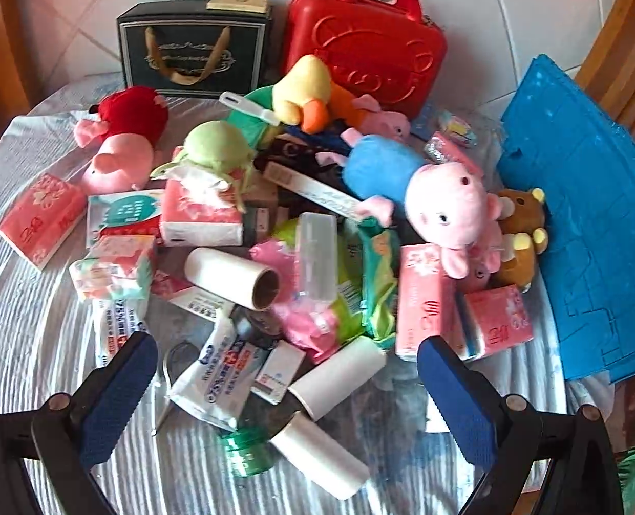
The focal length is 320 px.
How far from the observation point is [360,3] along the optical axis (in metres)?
0.406

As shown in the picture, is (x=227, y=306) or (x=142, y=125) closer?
(x=227, y=306)

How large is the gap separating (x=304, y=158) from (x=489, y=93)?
73.2cm

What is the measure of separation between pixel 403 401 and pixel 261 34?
579 mm

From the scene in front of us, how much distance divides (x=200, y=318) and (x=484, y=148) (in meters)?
0.737

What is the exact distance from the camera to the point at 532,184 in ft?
1.583

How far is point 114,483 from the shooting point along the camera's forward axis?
0.212 metres

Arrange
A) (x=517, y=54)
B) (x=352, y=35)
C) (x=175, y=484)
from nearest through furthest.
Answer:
1. (x=175, y=484)
2. (x=352, y=35)
3. (x=517, y=54)

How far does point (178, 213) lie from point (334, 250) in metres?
0.159

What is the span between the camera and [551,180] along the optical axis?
0.429 meters

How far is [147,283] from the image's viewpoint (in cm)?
28.8

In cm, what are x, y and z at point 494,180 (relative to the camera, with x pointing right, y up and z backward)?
(40.4, 16.8, -61.7)

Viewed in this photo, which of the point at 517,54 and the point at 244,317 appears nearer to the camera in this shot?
the point at 244,317

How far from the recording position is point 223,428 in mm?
267

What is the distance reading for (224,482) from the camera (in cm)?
25.0

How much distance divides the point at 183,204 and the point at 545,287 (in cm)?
60.3

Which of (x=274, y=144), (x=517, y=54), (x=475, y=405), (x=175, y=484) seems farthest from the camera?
(x=517, y=54)

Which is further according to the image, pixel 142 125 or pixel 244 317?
pixel 142 125

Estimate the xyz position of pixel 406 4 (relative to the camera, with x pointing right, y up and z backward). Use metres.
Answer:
(0.179, 0.455, -0.420)

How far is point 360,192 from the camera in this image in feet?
1.146

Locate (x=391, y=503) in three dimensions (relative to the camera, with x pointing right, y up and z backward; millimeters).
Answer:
(93, -279, -270)

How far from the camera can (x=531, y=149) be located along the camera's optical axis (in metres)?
0.475

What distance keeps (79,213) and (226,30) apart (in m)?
0.367
